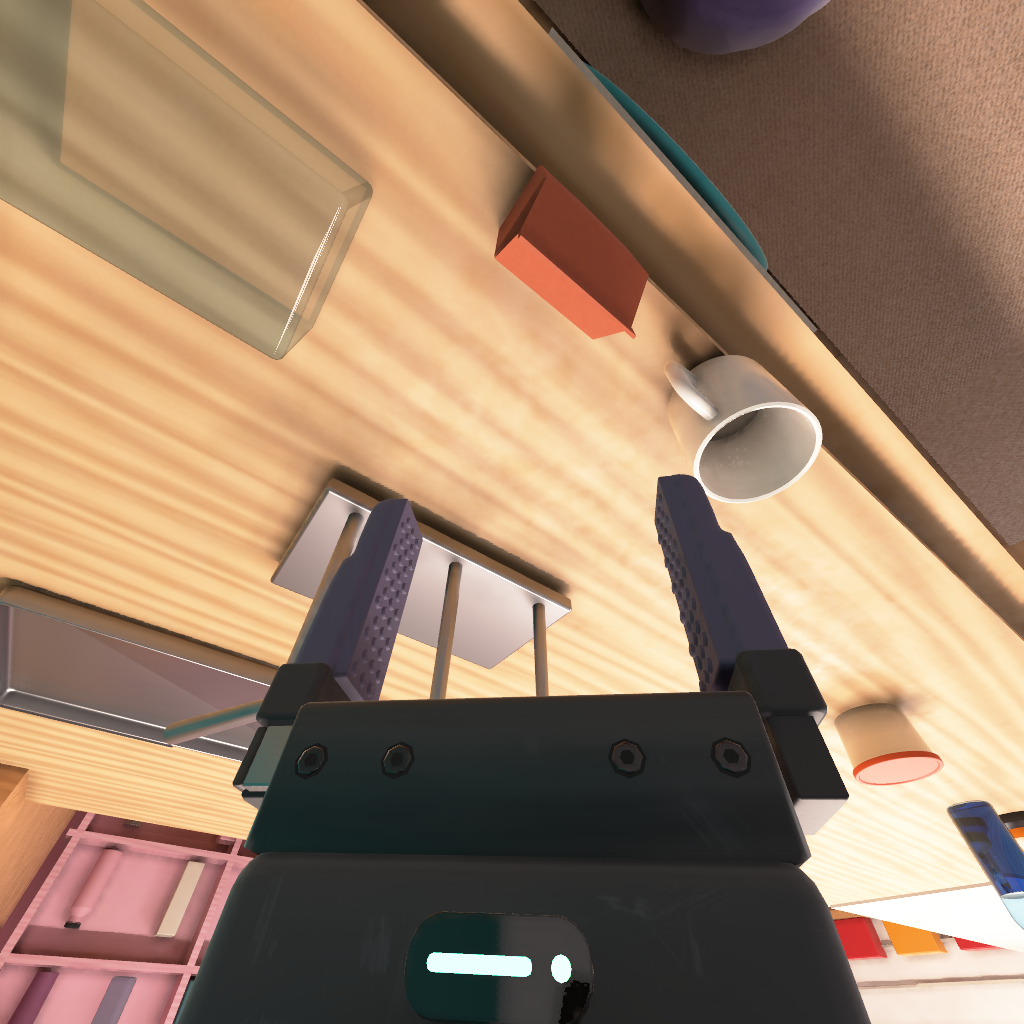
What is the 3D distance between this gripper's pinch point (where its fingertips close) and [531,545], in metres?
0.40

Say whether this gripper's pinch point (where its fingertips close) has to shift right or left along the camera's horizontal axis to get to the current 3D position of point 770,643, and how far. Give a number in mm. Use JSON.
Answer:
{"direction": "right", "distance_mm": 39}

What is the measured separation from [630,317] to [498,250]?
0.278 ft

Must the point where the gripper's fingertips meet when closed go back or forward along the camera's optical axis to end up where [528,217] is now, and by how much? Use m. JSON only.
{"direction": "forward", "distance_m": 0.096}

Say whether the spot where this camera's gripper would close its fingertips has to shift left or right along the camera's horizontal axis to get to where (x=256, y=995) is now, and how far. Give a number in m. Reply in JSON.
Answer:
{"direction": "left", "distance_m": 0.032}

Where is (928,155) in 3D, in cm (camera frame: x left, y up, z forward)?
(-94.1, 80.5, 102.6)

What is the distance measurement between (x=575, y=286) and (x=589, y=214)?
2.65 inches

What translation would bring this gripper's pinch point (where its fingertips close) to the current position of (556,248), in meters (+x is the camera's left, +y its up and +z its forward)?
(-0.017, 0.134, 0.103)

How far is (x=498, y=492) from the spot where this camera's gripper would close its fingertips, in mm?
350

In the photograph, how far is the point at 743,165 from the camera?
104.1cm

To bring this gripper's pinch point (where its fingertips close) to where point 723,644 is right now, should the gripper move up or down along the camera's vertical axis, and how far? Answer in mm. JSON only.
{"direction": "down", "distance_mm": 24}

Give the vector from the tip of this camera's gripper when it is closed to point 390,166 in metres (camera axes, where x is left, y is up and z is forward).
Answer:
(0.086, 0.227, 0.170)

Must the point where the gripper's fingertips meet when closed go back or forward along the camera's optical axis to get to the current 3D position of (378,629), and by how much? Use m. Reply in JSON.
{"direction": "back", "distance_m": 0.027}

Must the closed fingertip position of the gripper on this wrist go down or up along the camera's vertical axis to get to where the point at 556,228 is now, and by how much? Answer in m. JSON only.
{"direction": "up", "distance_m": 0.146}

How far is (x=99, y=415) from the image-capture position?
424 mm

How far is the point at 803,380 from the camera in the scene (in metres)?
0.46

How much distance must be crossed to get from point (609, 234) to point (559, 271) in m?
0.07

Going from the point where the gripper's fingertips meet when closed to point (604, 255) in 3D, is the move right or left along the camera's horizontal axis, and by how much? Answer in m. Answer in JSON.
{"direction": "right", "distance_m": 0.045}

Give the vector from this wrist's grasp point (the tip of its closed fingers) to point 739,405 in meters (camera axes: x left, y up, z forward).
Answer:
(-0.154, 0.074, 0.188)

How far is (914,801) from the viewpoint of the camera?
1080 millimetres
